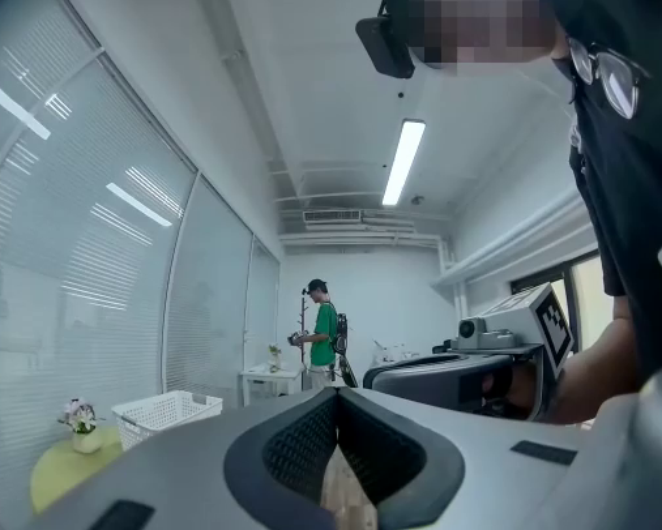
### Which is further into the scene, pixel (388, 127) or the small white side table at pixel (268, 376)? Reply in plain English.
When pixel (388, 127) and the small white side table at pixel (268, 376) are compared by camera distance, the farther is pixel (388, 127).

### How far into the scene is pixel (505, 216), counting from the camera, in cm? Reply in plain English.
Along the camera's viewing axis, pixel (505, 216) is 203.8 cm out.

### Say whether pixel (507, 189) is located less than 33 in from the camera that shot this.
No

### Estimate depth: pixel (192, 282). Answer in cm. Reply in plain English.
The z-distance from the camera to pixel (192, 282) is 131.2 cm.

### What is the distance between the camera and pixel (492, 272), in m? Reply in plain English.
Looking through the camera, pixel (492, 272) is about 2.383 m away.

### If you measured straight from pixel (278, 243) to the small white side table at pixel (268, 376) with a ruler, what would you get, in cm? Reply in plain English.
A string stretched from pixel (278, 243) to the small white side table at pixel (268, 376) would measure 223.7 cm.

